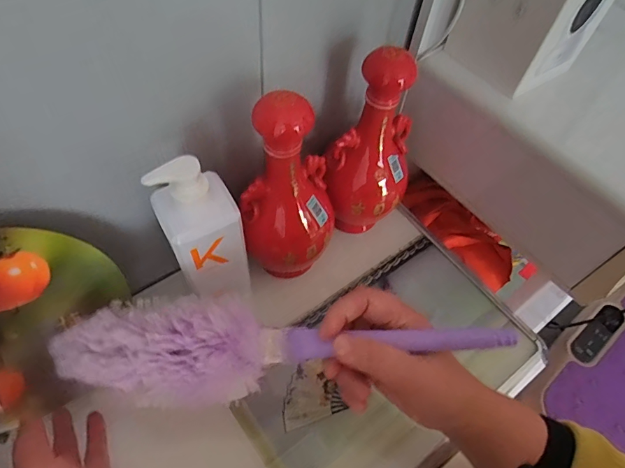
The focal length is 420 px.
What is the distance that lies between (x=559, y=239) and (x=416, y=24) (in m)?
0.260

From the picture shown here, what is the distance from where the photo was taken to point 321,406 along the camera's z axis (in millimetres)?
412

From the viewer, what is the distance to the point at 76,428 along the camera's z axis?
15.11 inches

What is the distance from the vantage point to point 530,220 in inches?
17.29

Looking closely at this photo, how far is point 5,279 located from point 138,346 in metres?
0.107

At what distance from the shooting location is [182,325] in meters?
0.313

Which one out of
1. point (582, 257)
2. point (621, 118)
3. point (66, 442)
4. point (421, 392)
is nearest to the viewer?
point (421, 392)

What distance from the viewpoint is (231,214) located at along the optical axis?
33.8 centimetres

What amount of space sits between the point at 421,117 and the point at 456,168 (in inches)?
2.87

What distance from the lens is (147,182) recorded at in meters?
0.301

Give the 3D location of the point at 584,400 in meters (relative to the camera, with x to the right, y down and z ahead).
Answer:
(0.540, 0.331, 0.843)

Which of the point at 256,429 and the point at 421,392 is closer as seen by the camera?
the point at 421,392

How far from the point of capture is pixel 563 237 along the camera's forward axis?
1.374ft

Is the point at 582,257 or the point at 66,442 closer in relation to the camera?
the point at 66,442

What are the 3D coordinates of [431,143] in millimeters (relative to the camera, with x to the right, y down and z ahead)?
(139, -106, 495)

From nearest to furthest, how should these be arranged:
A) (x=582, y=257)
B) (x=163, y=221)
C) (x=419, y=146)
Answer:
(x=163, y=221), (x=582, y=257), (x=419, y=146)

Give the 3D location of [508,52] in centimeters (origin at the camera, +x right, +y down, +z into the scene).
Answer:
(18.3, -17.0, 39.7)

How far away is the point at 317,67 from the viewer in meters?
0.430

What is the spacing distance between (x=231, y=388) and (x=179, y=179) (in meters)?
0.159

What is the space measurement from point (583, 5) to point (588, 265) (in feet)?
0.770

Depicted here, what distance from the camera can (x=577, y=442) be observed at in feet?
1.007

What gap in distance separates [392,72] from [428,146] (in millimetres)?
156

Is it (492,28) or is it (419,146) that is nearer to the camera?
(492,28)
